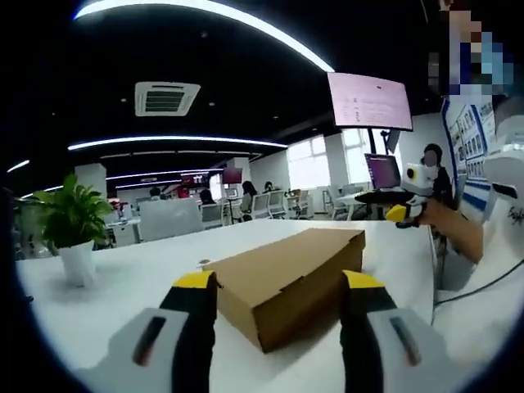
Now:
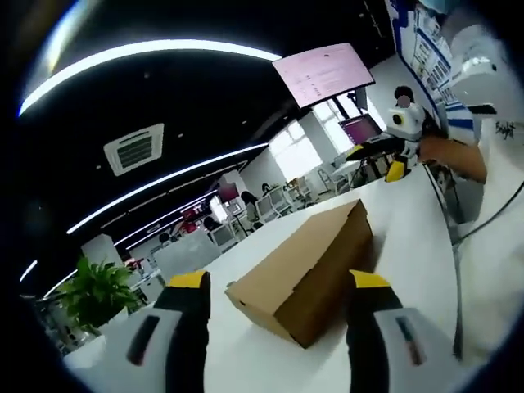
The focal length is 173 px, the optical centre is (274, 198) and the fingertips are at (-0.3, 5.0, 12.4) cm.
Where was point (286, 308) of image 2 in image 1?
[267, 307]
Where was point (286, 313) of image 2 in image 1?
[264, 311]
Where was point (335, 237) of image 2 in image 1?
[333, 256]
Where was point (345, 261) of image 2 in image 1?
[331, 282]
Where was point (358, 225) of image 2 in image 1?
[353, 254]
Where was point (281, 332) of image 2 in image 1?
[248, 329]
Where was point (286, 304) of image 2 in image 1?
[269, 303]
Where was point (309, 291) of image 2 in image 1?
[293, 297]
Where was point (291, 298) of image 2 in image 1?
[276, 298]
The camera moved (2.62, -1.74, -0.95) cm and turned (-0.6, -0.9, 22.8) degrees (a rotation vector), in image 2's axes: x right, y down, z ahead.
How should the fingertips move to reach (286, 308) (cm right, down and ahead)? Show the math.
Match in image 1: (267, 307)
Lens distortion: too large to triangulate
Depth by eye ~ 16.9 cm
Right of the camera ~ 1.4 cm
Down from the camera ~ 12.6 cm
From the fingertips = (right, down, depth) - fingertips = (1.4, 12.6, 16.9) - (-0.3, 5.0, 12.4) = (1.7, 7.6, 4.5) cm
Would the fingertips close on that exact spot? no
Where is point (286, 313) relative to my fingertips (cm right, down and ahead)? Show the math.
Match in image 1: (264, 311)
Lens distortion: too large to triangulate
Depth by eye ~ 16.7 cm
Right of the camera ~ 1.3 cm
Down from the camera ~ 13.1 cm
From the fingertips = (right, down, depth) - fingertips = (1.3, 13.1, 16.7) - (-0.3, 5.0, 12.4) = (1.6, 8.1, 4.3) cm
Would the fingertips close on that exact spot? no
